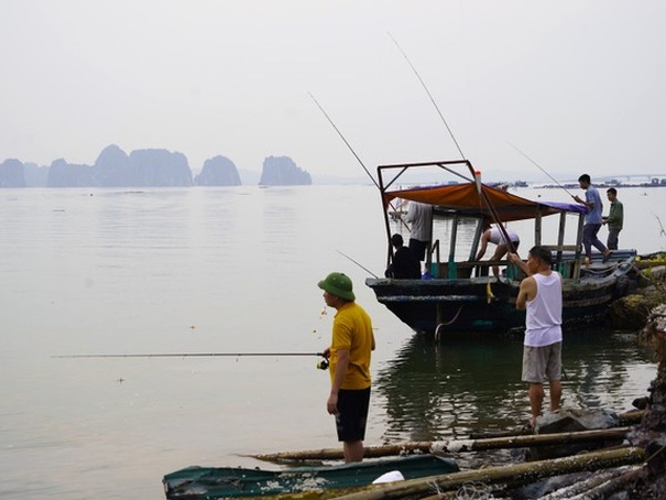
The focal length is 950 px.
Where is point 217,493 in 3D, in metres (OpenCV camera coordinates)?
(-0.89, 1.89, 7.30)

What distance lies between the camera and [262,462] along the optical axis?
985cm

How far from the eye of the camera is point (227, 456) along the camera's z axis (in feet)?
34.3

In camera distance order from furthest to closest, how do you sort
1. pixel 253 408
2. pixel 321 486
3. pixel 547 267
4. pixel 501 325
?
pixel 501 325
pixel 253 408
pixel 547 267
pixel 321 486

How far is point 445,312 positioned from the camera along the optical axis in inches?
636

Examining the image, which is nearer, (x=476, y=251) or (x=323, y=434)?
(x=323, y=434)

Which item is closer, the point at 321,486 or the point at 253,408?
the point at 321,486

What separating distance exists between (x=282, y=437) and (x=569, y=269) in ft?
26.9

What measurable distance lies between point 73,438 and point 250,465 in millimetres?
2772

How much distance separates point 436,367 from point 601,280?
406cm

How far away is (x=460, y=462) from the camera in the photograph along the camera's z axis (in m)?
8.66

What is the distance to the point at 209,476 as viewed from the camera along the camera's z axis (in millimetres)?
7525

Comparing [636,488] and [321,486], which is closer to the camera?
[636,488]

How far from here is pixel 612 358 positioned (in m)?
15.4

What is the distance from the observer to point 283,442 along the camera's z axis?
1097 centimetres

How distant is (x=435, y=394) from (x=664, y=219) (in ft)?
228

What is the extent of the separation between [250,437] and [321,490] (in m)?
4.35

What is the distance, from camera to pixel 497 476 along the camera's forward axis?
6458 mm

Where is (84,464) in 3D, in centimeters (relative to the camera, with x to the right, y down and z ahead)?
(-273, 235, 1032)

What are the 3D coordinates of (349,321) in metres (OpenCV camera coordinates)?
(0.13, 0.54, 7.24)

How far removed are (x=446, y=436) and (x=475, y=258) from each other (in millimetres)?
6568

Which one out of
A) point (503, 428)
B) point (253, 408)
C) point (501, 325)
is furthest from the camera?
point (501, 325)

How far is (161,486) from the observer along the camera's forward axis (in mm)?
9380
